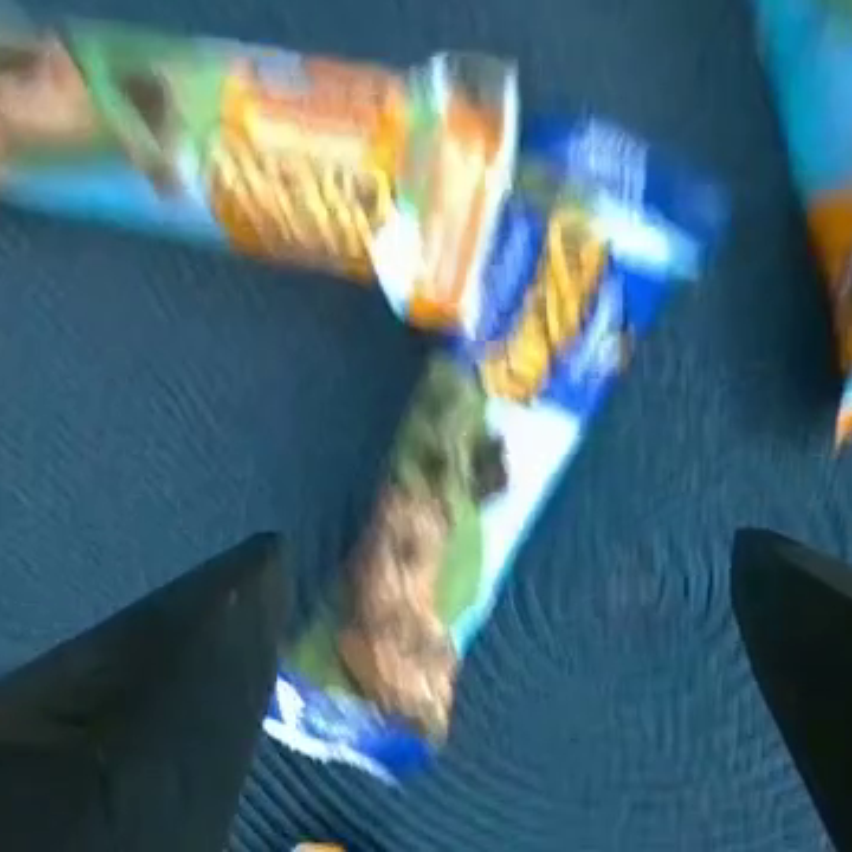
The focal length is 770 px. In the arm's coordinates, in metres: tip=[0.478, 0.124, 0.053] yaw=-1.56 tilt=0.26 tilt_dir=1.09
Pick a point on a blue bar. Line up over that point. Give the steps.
Blue bar: pixel (488, 450)
Spot straight below the gripper: (541, 484)
Error right in the image ≈ -0.010 m
Error up in the image ≈ 0.006 m
Image right, in the arm's axes = (cos(yaw), sin(yaw)) = (cos(-1.56), sin(-1.56)) = (0.011, -1.000)
Image up, in the arm's axes = (-sin(yaw), cos(yaw)) = (1.000, 0.011)
Move = error right * image right + error up * image up = -0.010 * (0.011, -1.000) + 0.006 * (1.000, 0.011) = (0.006, 0.010) m
New position = tip + move = (0.478, 0.124) + (0.006, 0.010) = (0.484, 0.134) m
Length of the move = sqrt(0.006^2 + 0.010^2) = 0.012 m
Already lined up (within 0.02 m)? 0.012 < 0.02, so yes
